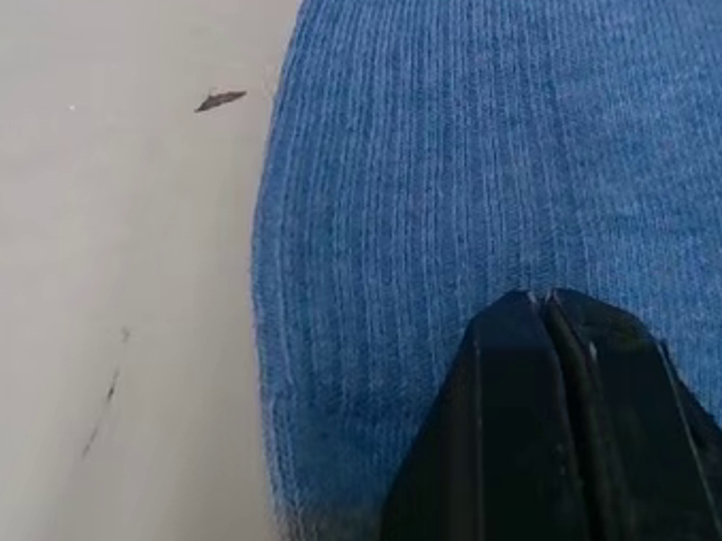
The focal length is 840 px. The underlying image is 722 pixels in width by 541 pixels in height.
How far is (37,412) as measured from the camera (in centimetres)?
10.2

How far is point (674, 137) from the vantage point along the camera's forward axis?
0.101 m

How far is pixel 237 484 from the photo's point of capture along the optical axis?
0.092m

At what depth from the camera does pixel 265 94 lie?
118 mm

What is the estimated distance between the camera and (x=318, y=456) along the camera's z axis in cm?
8.7

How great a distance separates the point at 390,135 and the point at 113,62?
46 mm

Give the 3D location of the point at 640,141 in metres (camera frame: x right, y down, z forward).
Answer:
(0.035, -0.016, 0.101)

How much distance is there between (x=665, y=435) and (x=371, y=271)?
41 millimetres

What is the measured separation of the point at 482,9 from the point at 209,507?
0.236ft

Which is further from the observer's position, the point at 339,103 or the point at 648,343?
the point at 339,103

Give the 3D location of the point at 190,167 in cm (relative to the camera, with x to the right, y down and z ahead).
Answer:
(-2.3, -1.4, 11.6)

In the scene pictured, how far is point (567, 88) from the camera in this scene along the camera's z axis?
0.106 metres

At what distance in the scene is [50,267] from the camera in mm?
111

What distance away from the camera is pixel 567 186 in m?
0.101

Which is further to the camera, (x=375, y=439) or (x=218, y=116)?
(x=218, y=116)

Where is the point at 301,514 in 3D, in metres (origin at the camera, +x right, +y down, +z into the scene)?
(-0.006, 0.024, 0.085)

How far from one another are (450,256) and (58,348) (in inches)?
1.92

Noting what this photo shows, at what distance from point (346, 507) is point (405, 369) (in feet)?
0.051

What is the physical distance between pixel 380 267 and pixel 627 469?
0.042 m

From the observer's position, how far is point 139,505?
95mm
